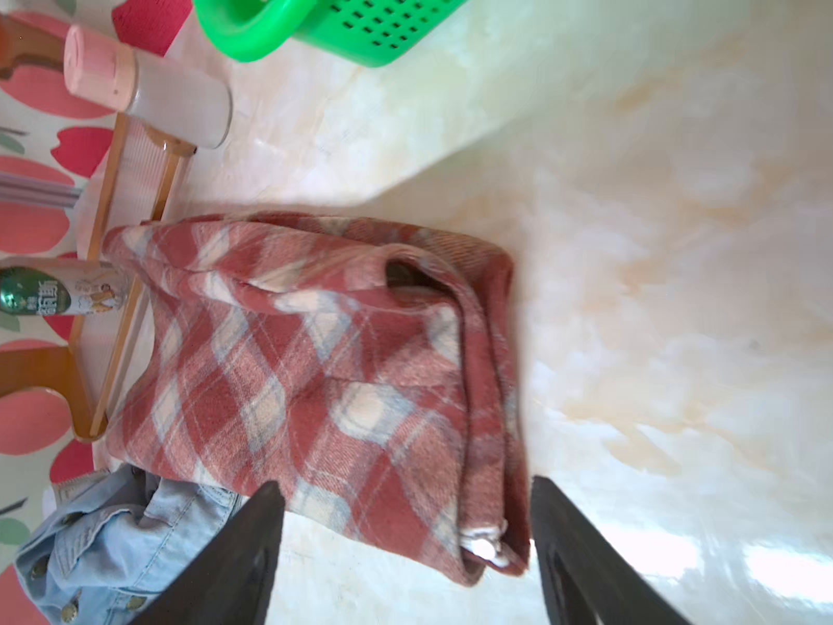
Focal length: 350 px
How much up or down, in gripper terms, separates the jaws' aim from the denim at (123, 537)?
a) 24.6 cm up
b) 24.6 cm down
b
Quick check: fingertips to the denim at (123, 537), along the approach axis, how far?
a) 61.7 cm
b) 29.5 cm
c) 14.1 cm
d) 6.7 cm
c
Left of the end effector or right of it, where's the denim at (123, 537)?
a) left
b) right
a
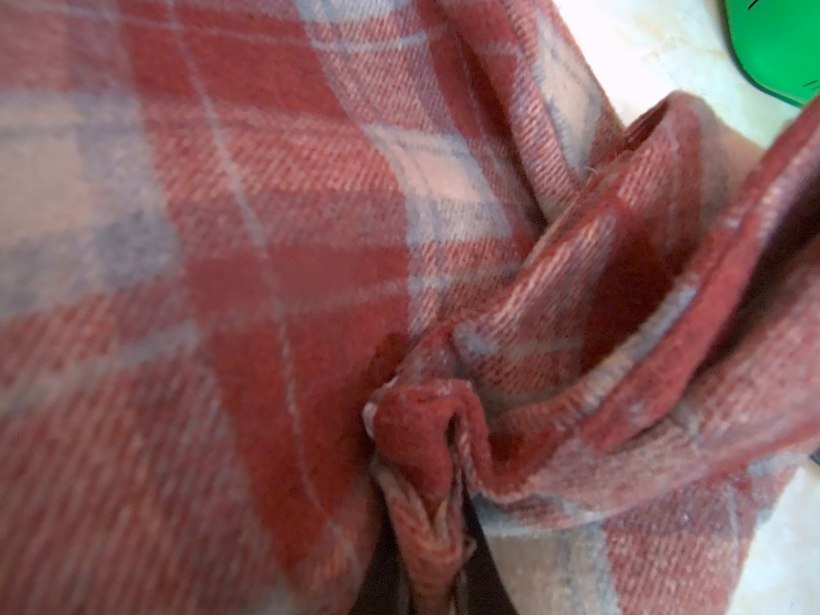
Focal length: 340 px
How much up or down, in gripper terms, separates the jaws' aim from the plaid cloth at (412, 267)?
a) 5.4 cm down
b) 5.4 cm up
b
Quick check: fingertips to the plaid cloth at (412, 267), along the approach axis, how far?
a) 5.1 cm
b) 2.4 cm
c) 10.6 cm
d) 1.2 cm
b
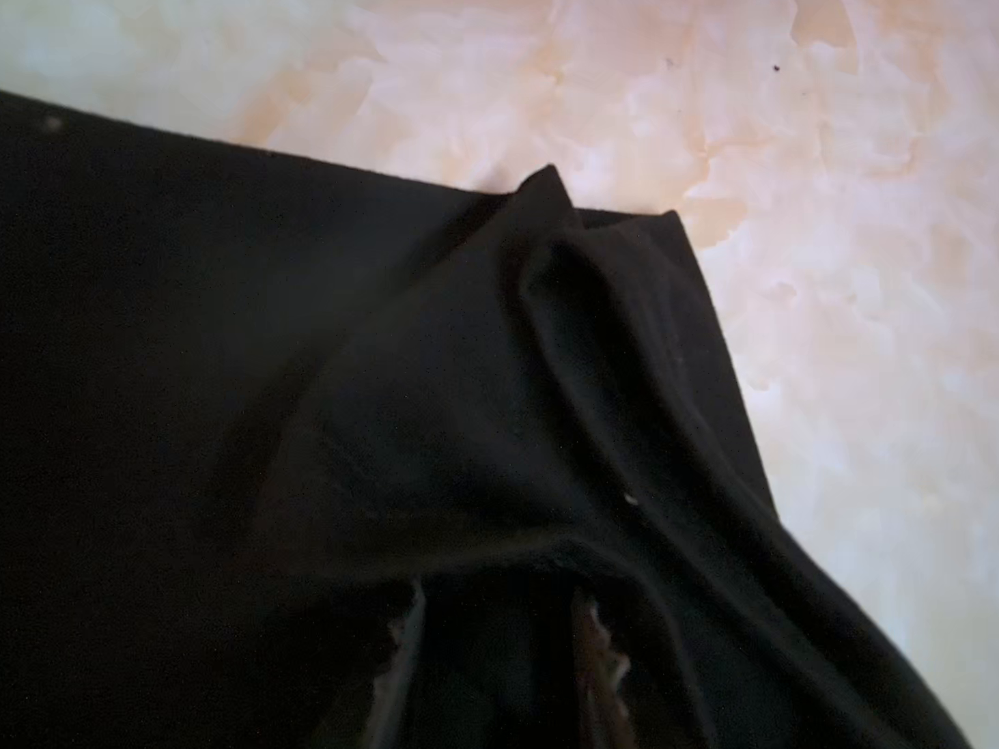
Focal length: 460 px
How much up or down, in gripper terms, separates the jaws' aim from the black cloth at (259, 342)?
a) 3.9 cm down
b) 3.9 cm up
b
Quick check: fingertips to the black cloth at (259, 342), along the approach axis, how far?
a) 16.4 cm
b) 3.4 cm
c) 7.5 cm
b
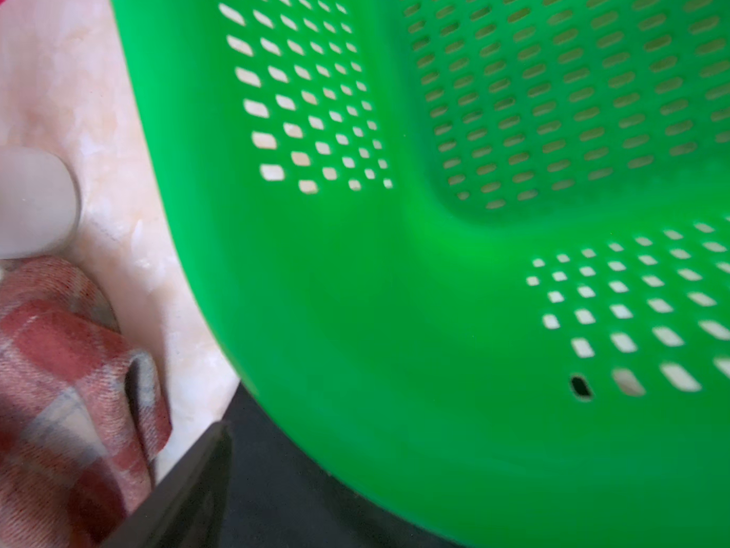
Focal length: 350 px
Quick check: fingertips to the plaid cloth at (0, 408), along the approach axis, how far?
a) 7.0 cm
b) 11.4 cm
a
